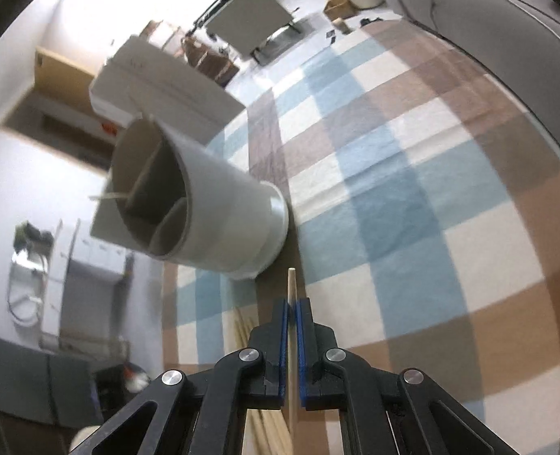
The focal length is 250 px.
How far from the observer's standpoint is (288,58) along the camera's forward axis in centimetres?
119.0

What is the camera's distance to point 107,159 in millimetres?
3222

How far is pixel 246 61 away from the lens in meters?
1.625

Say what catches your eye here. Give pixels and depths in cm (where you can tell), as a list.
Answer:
- grey sofa (509, 19)
- holder (205, 210): 18.7 cm

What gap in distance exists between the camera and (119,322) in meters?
1.726

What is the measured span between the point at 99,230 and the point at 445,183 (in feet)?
4.285

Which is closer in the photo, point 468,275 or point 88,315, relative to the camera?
point 468,275

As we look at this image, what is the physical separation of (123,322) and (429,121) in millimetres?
2188

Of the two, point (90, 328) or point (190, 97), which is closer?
point (190, 97)

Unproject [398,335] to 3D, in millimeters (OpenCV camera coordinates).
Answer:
(85, 76, 153)

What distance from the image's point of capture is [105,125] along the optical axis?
252.9 cm

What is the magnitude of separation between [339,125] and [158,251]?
0.230 metres

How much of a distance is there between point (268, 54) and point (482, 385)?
1851 millimetres

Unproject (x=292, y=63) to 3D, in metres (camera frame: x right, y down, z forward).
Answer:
(0.057, -0.887, 1.136)

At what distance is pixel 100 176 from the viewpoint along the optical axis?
2129mm

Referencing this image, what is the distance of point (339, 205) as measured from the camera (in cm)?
22.7

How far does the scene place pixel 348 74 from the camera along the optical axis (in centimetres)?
28.1

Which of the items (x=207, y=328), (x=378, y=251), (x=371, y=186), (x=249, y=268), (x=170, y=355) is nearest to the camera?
(x=378, y=251)
